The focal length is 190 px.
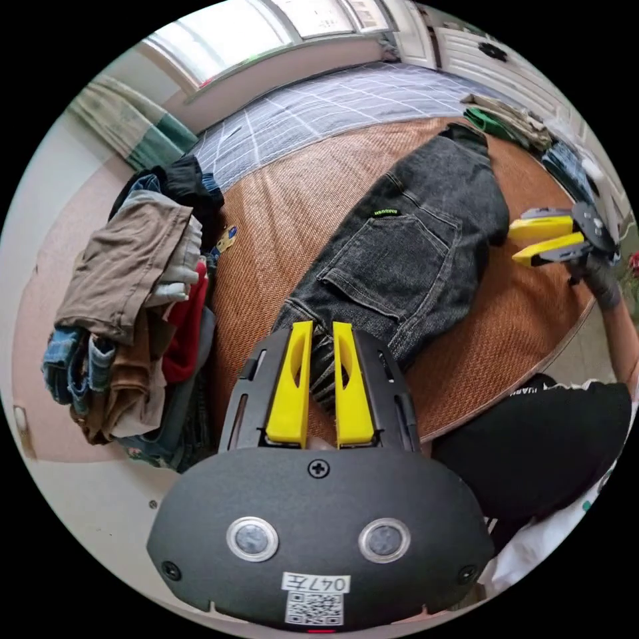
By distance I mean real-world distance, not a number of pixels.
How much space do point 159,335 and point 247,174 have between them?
1.157 metres

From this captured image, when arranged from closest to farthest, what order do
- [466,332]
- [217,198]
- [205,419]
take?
[466,332]
[205,419]
[217,198]

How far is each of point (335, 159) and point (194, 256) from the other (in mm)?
890

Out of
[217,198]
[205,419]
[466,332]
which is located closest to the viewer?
[466,332]

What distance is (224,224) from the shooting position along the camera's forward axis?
0.842 meters

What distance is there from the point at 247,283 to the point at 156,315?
0.383m

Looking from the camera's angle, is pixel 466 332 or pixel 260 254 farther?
pixel 260 254

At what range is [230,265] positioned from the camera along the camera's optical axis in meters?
0.749

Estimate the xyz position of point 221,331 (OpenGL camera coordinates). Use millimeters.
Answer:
(-386, -25, -666)

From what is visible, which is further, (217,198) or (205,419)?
(217,198)

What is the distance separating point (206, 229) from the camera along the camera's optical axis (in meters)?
0.776

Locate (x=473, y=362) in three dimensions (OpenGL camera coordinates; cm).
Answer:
(43.9, -10.9, -43.0)

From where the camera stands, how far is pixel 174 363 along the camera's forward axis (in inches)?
16.34

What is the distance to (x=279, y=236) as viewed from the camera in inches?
27.91

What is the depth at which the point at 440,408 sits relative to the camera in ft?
1.436

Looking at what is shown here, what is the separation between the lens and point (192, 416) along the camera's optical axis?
0.517 meters

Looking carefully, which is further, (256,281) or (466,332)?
(256,281)

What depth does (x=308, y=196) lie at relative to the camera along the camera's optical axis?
0.738m

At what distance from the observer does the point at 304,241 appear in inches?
26.52

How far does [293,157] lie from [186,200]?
28.19 inches

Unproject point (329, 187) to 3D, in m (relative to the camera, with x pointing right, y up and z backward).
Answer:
(0.037, 0.628, -0.725)

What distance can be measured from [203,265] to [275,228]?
0.338m

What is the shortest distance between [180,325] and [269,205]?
674mm
